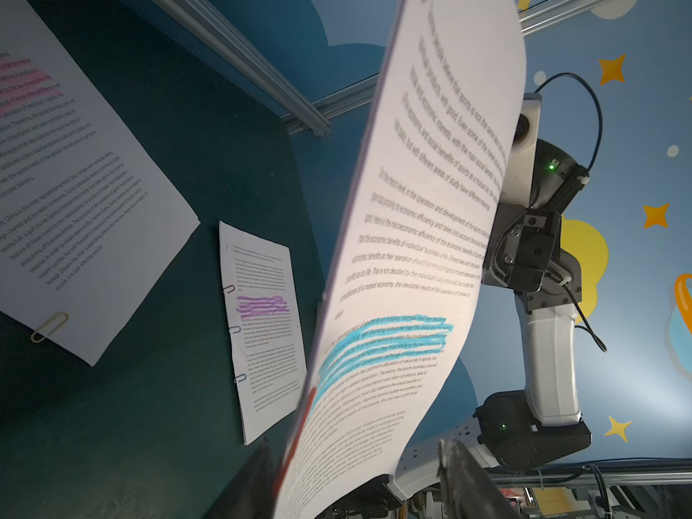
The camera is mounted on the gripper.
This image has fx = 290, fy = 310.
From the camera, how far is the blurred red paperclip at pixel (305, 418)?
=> It's roughly 7.6 centimetres from the lens.
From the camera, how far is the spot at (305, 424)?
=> It's roughly 7.7 centimetres from the lens.
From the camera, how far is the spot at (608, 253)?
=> It's roughly 63.3 centimetres from the lens.
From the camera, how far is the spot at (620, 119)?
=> It's roughly 60.2 centimetres from the lens.
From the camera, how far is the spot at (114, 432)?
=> It's roughly 25.3 centimetres from the lens.
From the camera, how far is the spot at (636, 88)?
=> It's roughly 58.9 centimetres from the lens.
